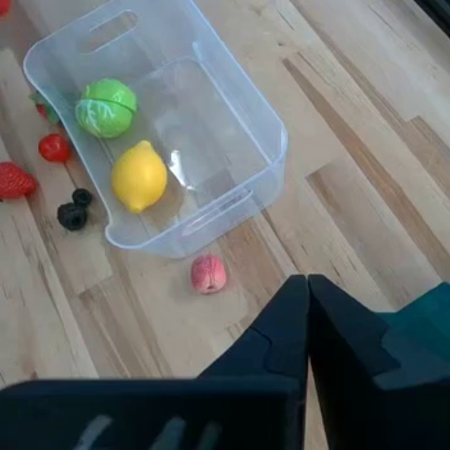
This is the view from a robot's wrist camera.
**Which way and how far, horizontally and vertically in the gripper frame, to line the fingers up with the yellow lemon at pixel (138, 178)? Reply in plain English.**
Aligning the claw with the yellow lemon at pixel (138, 178) in the end effector's frame takes 11.6 centimetres to the left and 3.0 centimetres down.

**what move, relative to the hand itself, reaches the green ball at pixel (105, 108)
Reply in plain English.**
Approximately 15.3 centimetres to the left, 2.1 centimetres up and 27.7 centimetres forward.

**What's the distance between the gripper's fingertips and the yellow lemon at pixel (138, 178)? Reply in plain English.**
It's 26.2 centimetres.

